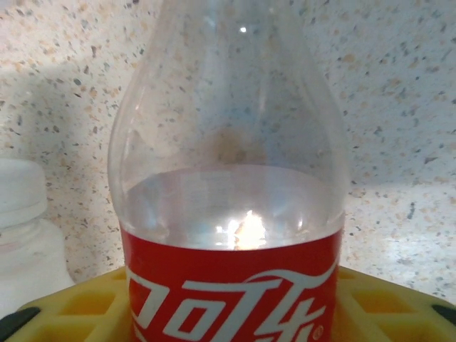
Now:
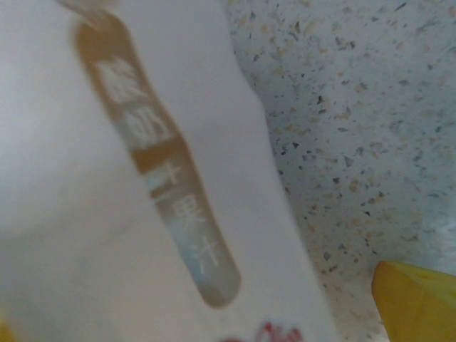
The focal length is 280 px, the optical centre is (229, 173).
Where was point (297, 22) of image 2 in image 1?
[84, 219]
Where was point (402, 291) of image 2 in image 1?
on the gripper
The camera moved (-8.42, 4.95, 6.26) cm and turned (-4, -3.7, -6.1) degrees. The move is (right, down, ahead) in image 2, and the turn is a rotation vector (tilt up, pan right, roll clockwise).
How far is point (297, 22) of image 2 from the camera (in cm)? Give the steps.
Same point in image 1: (84, 219)
Lens distortion: small
Without the rotation = (84, 219) rotated by (4, 3.7, 6.1) degrees = (104, 184)
Shift in x = 104 - 297 = -193 px
Pixels from centre = 104 - 229 = -125 px
Depth = (focal length × move right - pixels from centre × move ahead) / shift = (280 × (-8.42) - (-125) × 6.26) / (-193) = (-2357.6 - (-782.5)) / (-193) = -1575.1 / (-193) = 8.2 cm
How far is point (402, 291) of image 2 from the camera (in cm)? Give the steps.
Same point in image 1: it moves with the camera, so can't triangulate
Depth ≈ 7.9 cm
